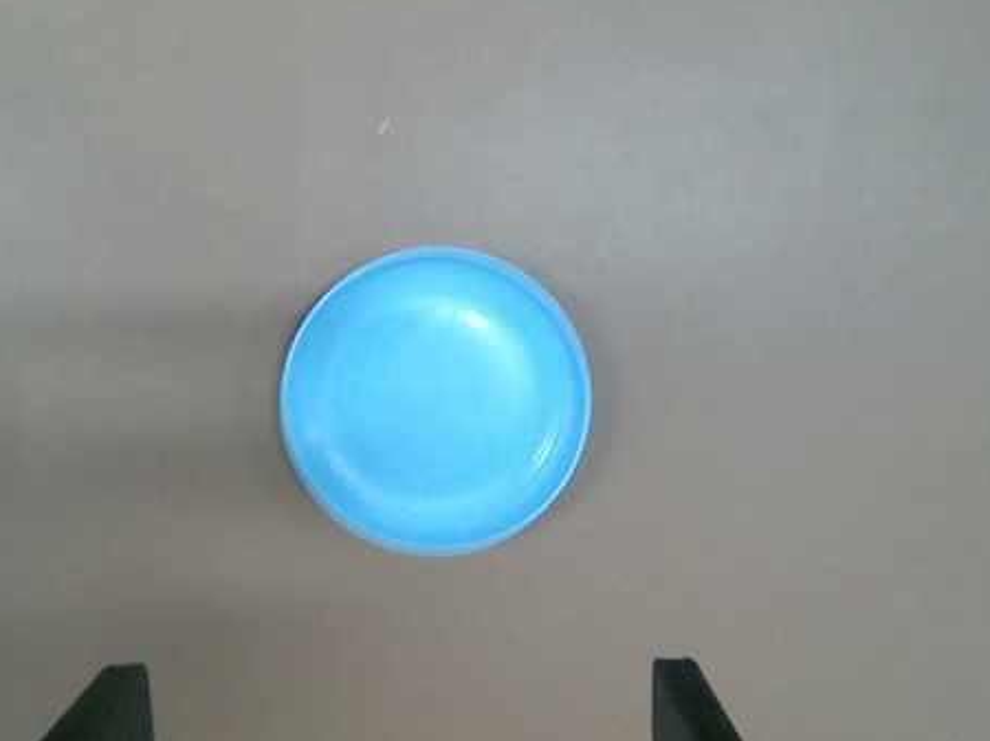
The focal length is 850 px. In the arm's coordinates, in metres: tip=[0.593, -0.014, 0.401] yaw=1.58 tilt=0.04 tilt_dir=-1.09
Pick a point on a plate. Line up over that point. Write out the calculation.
Plate: at (436, 379)
Where the gripper would land: (456, 377)
Offset right in the image ~ -0.013 m
Offset up in the image ~ -0.001 m
Image right, in the arm's axes = (cos(yaw), sin(yaw)) = (cos(1.58), sin(1.58)) = (-0.009, 1.000)
Image up, in the arm's axes = (-sin(yaw), cos(yaw)) = (-1.000, -0.009)
Move = offset right * image right + offset up * image up = -0.013 * (-0.009, 1.000) + (-0.001) * (-1.000, -0.009) = (0.001, -0.013) m
New position = tip + move = (0.593, -0.014) + (0.001, -0.013) = (0.594, -0.027) m
Distance to move = sqrt(0.001**2 + (-0.013)**2) = 0.013 m
Lined up before moving (within 0.02 m)? 0.013 < 0.02, so yes
